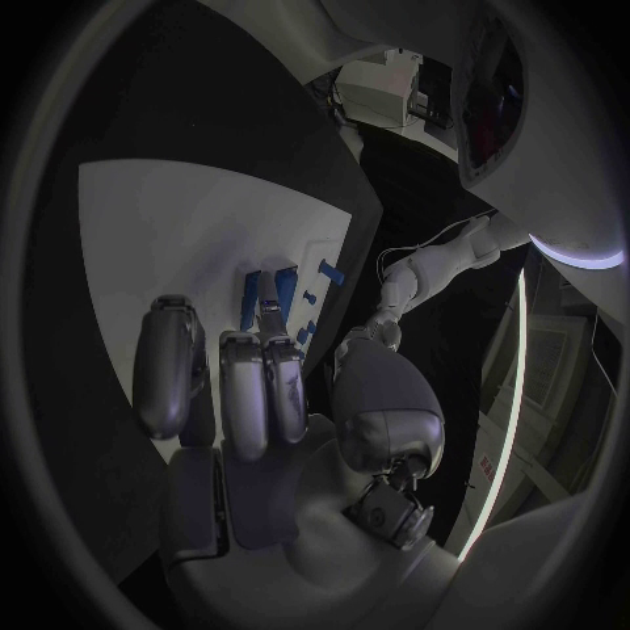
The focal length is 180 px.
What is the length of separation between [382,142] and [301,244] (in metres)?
1.429

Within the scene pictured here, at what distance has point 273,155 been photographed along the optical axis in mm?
126

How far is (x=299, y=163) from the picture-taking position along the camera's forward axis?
156 mm

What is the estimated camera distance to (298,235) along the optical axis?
0.692 feet

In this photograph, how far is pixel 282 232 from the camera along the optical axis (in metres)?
0.183

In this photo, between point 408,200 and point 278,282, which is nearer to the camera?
point 278,282

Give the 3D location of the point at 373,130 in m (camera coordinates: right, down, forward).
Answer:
(0.494, -1.167, 1.059)

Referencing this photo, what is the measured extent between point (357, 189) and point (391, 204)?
113.0 centimetres

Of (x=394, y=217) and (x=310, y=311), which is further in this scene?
(x=394, y=217)

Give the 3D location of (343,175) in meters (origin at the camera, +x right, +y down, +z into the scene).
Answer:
(0.051, -0.176, 0.244)

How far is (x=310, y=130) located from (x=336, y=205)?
13.1cm

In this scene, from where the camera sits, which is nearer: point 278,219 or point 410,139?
point 278,219

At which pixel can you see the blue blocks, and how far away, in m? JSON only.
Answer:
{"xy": [285, 292], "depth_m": 0.183}

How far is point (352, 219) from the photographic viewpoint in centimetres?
36.5

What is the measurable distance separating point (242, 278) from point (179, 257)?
0.068 m

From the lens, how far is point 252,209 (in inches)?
5.30

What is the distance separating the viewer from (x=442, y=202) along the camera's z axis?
3.314 ft

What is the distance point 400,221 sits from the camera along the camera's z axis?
1.189m
